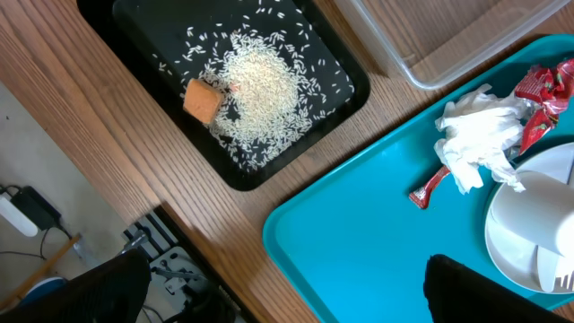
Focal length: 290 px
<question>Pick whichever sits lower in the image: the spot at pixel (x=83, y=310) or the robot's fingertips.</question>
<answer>the spot at pixel (x=83, y=310)</answer>
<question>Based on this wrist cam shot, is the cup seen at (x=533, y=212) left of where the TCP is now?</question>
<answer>no</answer>
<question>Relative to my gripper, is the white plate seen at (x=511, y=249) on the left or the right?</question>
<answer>right</answer>
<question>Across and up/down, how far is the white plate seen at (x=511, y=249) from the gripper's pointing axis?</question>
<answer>27.5 centimeters to the right / 18.0 centimeters down</answer>
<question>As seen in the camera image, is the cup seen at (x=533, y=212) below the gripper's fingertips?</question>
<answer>no</answer>
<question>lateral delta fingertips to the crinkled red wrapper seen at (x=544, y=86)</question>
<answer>23.5 centimeters to the right</answer>
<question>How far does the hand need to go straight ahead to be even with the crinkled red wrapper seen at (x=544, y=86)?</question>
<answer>19.7 centimeters</answer>
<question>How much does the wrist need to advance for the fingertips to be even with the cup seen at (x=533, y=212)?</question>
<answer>16.8 centimeters</answer>
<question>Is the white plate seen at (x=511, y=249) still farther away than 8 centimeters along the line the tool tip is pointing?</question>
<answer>yes</answer>
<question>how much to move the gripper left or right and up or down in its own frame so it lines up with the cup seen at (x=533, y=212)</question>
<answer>24.7 centimeters to the right / 10.0 centimeters down</answer>
